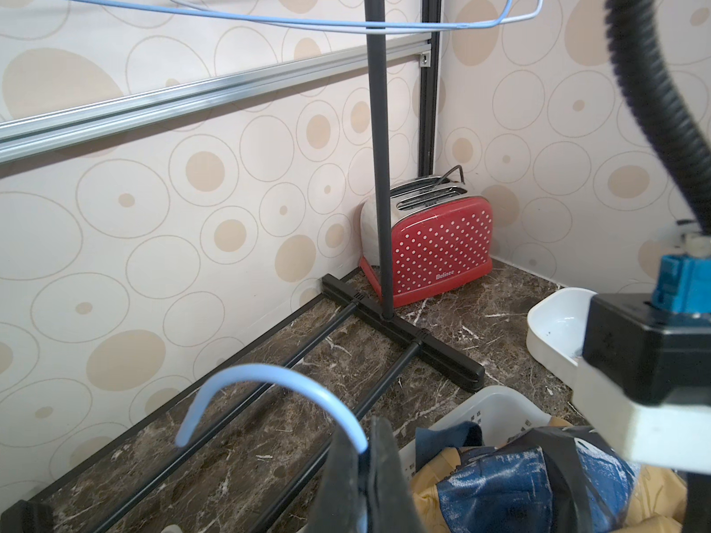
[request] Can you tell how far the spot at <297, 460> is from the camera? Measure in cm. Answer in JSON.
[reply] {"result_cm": 44.2}
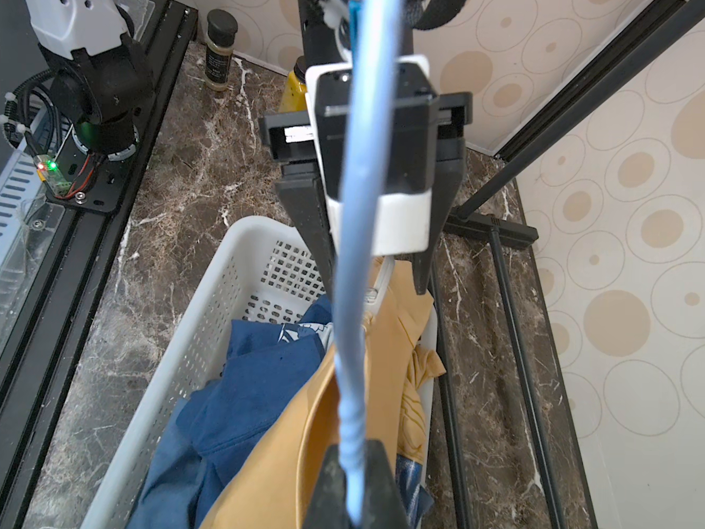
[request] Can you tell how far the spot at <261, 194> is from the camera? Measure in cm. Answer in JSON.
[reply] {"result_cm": 52.7}
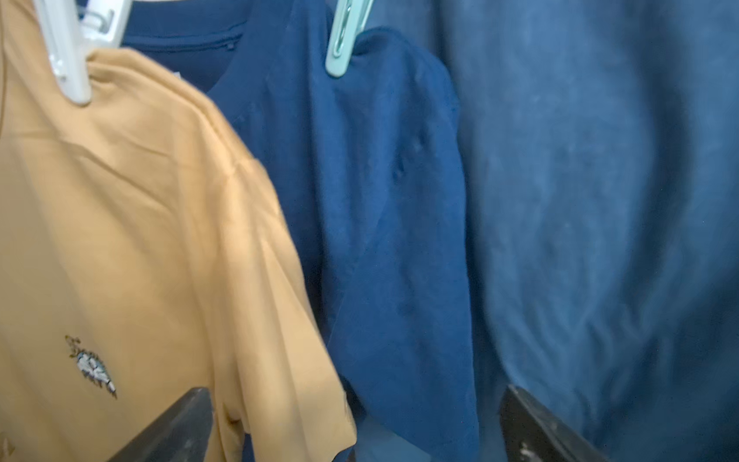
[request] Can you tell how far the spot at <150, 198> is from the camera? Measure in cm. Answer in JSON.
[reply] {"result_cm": 13.3}
